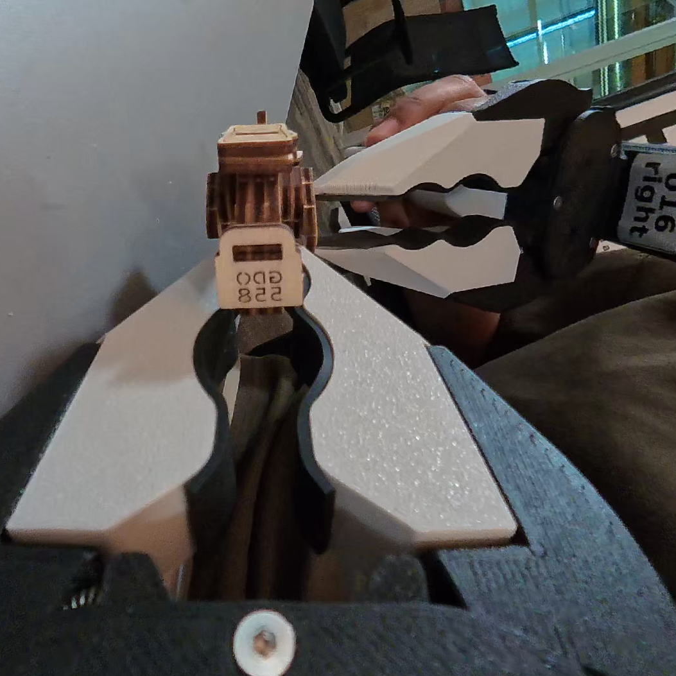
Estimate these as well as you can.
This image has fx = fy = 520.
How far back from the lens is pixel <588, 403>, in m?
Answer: It's roughly 0.301 m from the lens.
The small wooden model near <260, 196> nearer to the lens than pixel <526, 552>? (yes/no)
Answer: No.
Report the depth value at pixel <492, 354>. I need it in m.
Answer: The depth is 0.423 m.
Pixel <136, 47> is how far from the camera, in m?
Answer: Its depth is about 0.171 m.
